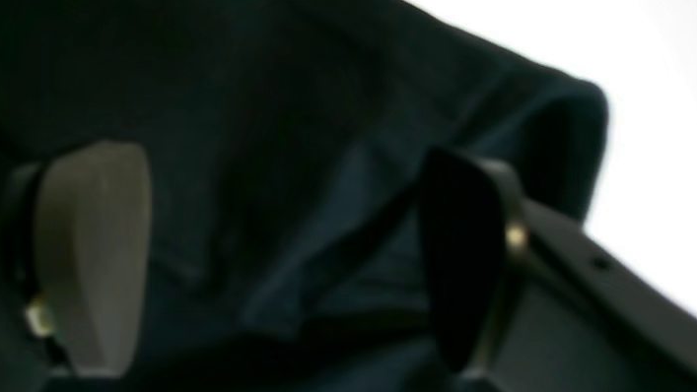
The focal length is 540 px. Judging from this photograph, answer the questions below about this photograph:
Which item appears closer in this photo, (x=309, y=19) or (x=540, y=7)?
(x=309, y=19)

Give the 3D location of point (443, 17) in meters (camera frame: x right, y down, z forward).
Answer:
(0.031, -0.061, 0.192)

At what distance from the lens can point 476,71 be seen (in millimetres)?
137

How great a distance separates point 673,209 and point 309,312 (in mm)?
175

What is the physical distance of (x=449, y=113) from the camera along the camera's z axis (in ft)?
0.447

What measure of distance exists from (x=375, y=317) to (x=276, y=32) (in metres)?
0.091

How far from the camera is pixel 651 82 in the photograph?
0.242 meters

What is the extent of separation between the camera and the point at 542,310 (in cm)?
7.8

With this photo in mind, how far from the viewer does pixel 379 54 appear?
5.65 inches

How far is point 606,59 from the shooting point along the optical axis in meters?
0.229

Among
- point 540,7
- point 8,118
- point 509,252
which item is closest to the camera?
point 509,252

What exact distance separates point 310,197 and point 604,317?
0.086 metres

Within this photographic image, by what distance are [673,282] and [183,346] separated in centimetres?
20.9

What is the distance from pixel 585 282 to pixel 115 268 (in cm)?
7.0

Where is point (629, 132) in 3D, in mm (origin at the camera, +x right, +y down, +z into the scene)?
(112, -25, 235)

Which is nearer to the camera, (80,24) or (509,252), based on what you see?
(509,252)

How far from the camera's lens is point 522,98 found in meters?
0.136

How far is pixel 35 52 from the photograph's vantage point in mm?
128

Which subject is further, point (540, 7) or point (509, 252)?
point (540, 7)

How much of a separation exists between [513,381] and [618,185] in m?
0.170

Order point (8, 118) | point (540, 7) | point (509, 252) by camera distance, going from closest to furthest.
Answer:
point (509, 252) → point (8, 118) → point (540, 7)

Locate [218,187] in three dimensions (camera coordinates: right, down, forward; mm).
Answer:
(-36, -2, 145)

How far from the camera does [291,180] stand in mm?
144
